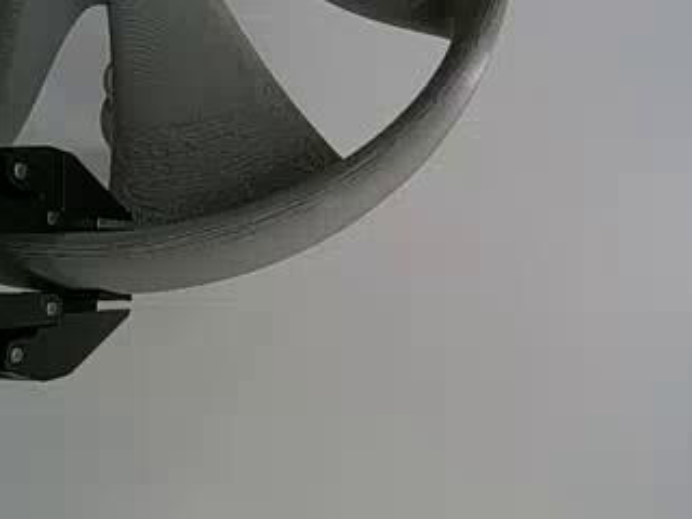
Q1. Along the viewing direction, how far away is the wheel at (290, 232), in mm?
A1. I'd say 129 millimetres.

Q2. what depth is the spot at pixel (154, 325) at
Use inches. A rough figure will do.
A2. Somewhere near 13 inches.

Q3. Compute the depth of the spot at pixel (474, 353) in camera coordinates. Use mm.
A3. It's roughly 360 millimetres from the lens.

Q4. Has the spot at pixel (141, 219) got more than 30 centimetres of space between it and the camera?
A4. no

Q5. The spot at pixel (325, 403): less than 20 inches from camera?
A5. yes

